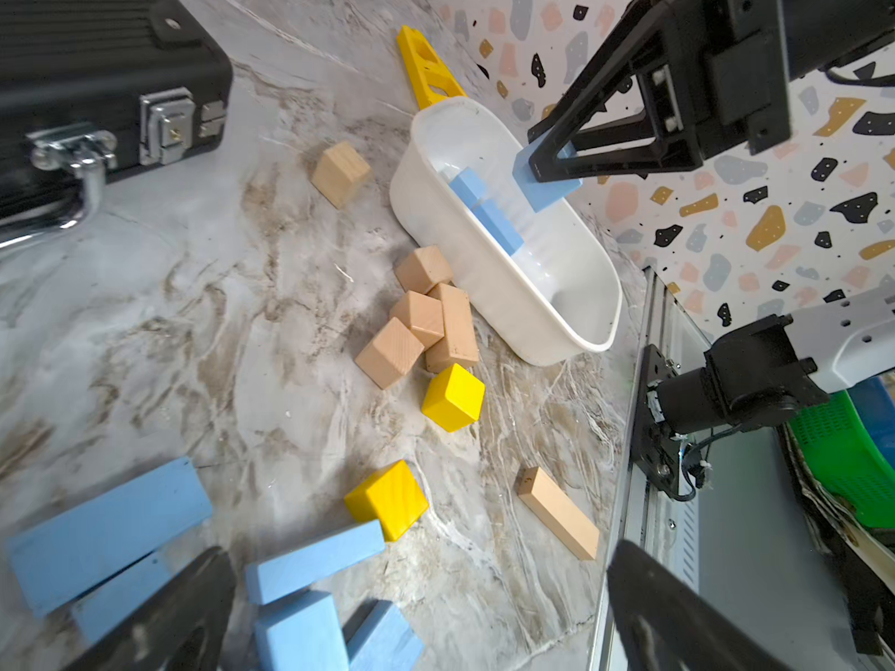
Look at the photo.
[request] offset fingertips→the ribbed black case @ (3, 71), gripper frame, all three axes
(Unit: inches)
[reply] left 6.3; up 4.4; forward 4.5
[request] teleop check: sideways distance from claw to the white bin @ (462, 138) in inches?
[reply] right 1.7
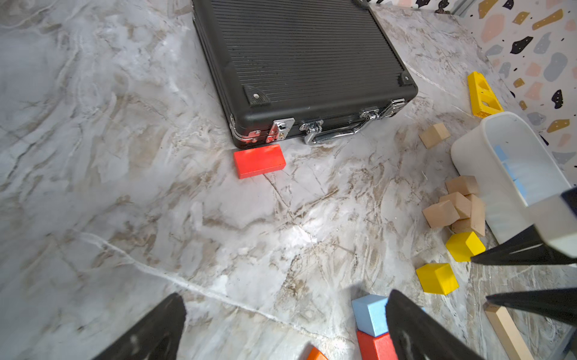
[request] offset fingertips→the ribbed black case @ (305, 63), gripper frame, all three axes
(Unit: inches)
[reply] right 1.0; up 4.1; forward 9.3
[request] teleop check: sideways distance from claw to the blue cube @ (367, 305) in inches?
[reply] right 3.5
